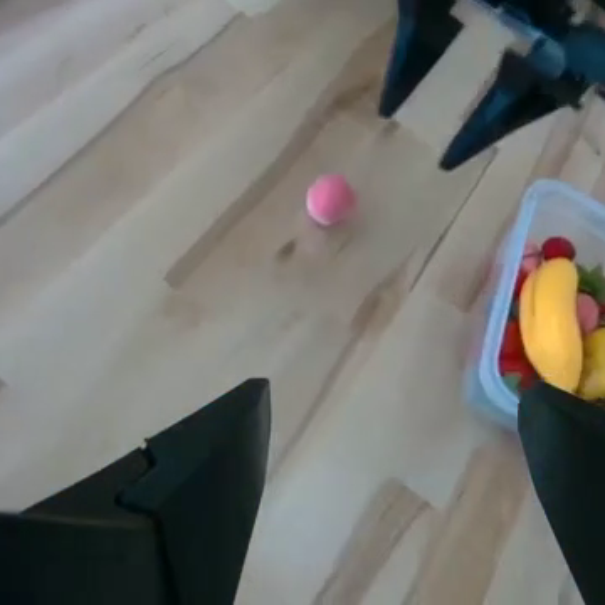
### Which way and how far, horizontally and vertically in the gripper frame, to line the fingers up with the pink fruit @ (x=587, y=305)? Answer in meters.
0.156 m to the right; 0.071 m down

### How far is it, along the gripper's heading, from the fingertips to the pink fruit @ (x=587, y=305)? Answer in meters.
0.260 m

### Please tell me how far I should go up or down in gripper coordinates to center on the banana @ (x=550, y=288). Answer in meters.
0.051 m down

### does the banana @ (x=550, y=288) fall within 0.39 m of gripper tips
yep

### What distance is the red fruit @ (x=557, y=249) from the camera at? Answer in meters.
0.379 m

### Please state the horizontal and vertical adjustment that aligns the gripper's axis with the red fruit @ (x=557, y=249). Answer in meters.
0.135 m to the right; 0.035 m down

